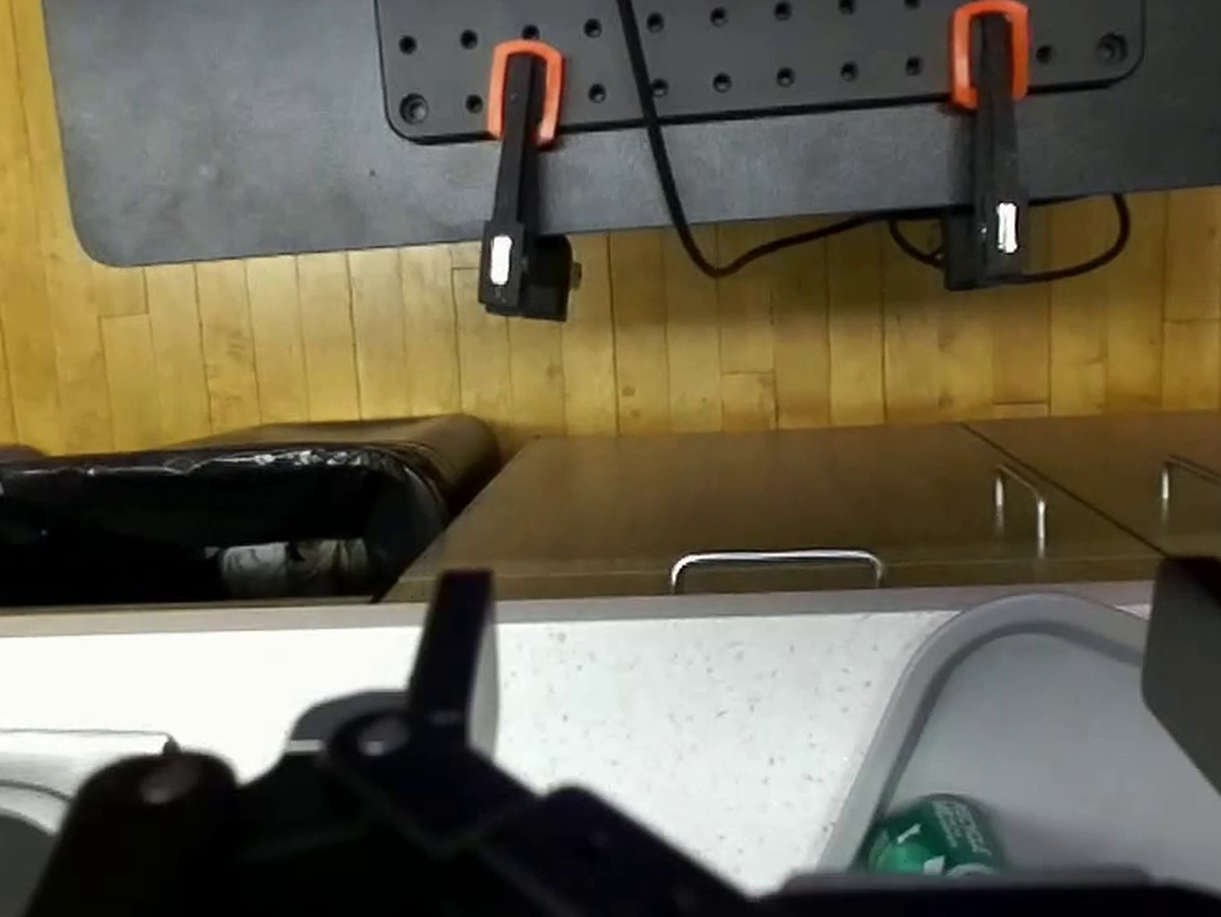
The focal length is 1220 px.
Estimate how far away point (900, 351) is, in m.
1.386
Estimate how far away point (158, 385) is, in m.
1.473
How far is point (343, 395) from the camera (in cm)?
145.2
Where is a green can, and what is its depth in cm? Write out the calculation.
Position in the image: (932, 836)
Edge pixels: (869, 835), (995, 835)
Size in the image = 995 - 869 = 126 px
True size ≈ 5.1 cm
Depth = focal length · true size / size in the image = 1220 · 5.1 / 126 = 49.4 cm
